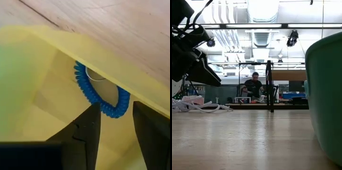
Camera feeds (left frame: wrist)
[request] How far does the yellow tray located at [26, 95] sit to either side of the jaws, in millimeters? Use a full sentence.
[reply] The side offset from the fingertips to the yellow tray located at [26, 95] works out to 87 millimeters left.
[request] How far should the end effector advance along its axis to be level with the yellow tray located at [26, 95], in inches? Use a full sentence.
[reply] To be level with the yellow tray located at [26, 95], the gripper must still advance 1.6 inches.
